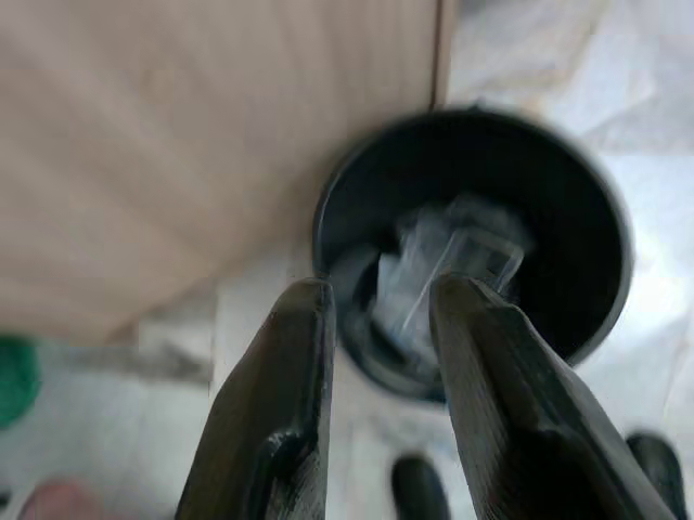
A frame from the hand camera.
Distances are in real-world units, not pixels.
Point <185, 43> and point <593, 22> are 789 millimeters apart.
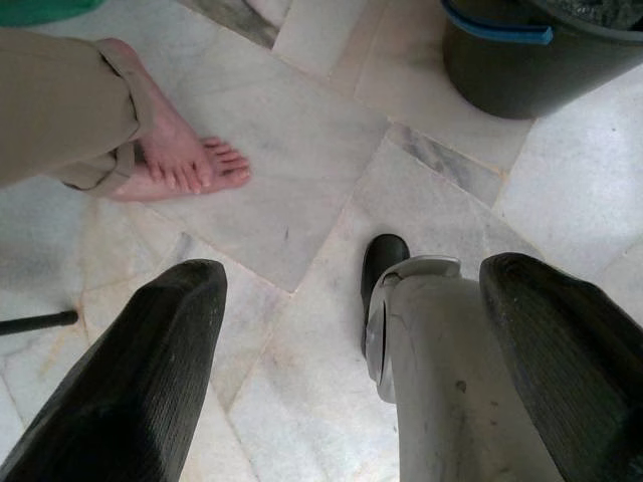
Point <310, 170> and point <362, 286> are 203 millimeters apart.
